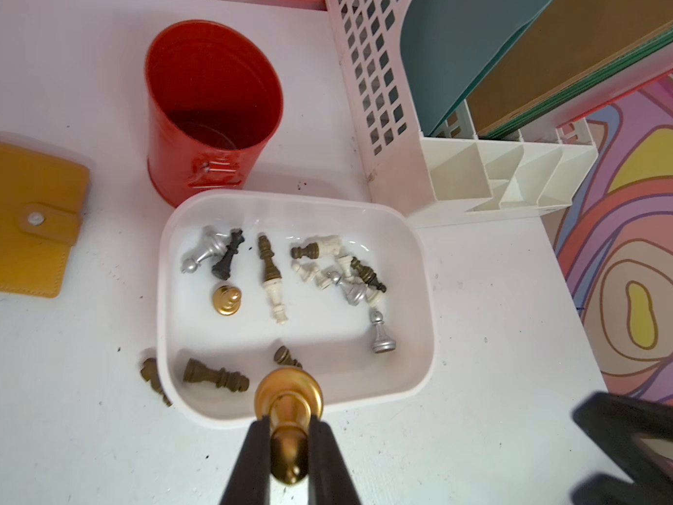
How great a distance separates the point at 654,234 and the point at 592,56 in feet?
1.028

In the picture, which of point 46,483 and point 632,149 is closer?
point 46,483

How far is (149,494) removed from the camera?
0.228 meters

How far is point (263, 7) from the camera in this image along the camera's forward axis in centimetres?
40.0

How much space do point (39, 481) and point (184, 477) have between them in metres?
0.098

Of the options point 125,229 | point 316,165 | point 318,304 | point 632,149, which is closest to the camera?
point 125,229

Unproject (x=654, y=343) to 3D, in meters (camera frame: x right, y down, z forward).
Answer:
(0.452, 0.124, 0.553)

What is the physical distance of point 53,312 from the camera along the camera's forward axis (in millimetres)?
221

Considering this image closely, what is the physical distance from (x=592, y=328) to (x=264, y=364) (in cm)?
57.4

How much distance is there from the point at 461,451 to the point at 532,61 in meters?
0.397

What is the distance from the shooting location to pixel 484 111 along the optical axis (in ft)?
1.349

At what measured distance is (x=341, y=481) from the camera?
0.232 feet

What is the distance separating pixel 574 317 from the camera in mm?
558

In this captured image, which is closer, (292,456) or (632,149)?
(292,456)

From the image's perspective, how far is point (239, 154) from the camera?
21.6 centimetres

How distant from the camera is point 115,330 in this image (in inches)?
9.44

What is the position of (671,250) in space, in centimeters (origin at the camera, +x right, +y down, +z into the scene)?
(44.6, -0.2, 52.3)

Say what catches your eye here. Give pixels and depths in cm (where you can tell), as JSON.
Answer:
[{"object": "white file organiser", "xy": [374, 69], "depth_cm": 41.4}, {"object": "yellow wallet", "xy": [9, 215], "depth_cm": 20.6}, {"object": "storage box", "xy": [421, 282], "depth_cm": 34.9}, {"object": "red cup", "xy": [214, 114]}, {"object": "gold pawn", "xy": [289, 397], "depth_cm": 10.6}]
